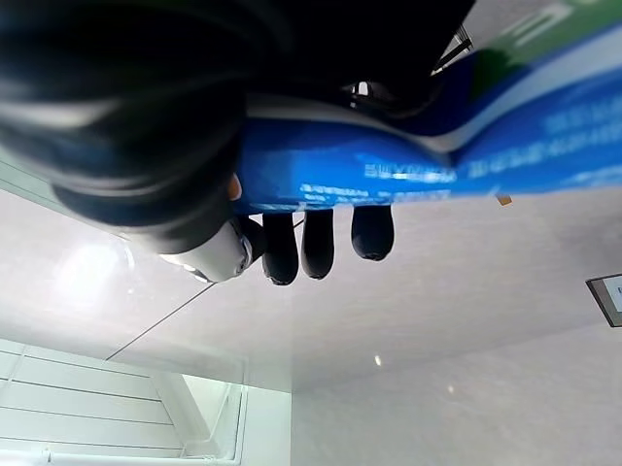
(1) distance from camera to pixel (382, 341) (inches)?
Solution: About 38.9 in
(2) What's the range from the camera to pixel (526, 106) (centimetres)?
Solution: About 5.2 cm
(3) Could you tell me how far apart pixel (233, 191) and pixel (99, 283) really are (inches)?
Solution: About 30.2 in
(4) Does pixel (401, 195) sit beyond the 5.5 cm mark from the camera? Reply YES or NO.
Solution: YES
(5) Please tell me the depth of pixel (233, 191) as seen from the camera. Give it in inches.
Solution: About 3.1 in
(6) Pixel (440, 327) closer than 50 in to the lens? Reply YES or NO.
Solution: YES
